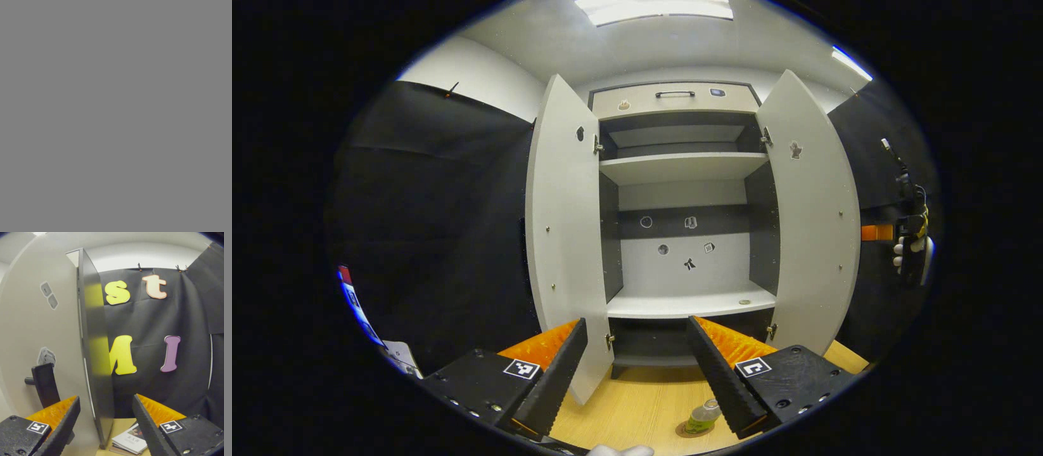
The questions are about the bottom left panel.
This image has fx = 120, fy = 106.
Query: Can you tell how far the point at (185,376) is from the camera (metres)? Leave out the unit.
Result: 0.764
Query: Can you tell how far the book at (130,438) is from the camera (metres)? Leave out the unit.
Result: 0.378
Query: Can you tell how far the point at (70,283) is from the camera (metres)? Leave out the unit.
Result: 0.270
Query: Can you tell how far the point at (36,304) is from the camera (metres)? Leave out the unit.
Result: 0.146
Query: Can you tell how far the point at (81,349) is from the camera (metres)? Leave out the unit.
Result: 0.307
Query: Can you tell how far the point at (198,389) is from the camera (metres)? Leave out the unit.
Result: 0.724
